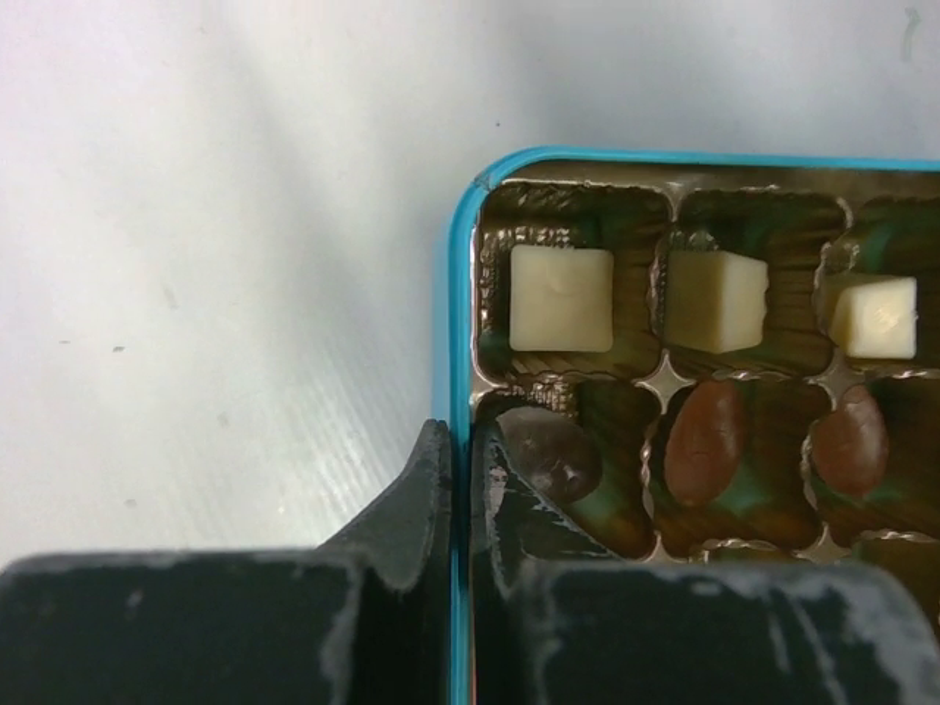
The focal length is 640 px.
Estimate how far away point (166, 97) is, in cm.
20.5
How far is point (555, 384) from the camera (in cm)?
17.2
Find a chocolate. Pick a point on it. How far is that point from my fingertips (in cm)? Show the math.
Where the fingertips would meet: at (465, 434), depth ~ 14.9 cm
Chocolate: at (708, 429), depth ~ 17.0 cm
Ahead = object depth - fingertip depth = 17.0 - 14.9 = 2.1 cm
Right of the fingertips ~ 6.5 cm
Down from the fingertips ~ 0.2 cm
Distance = sqrt(ahead**2 + right**2 + down**2) = sqrt(2.1**2 + 6.5**2 + 0.2**2) = 6.8 cm
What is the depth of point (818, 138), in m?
0.21
